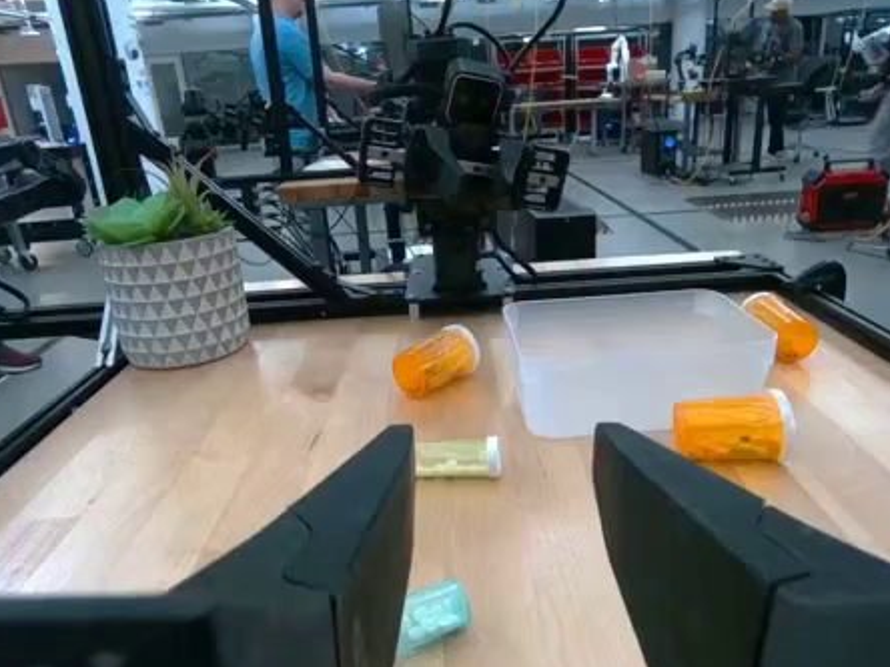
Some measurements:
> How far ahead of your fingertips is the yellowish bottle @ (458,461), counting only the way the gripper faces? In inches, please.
10.8
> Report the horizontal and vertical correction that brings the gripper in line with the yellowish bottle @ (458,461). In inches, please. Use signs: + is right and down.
[-0.3, +6.5]
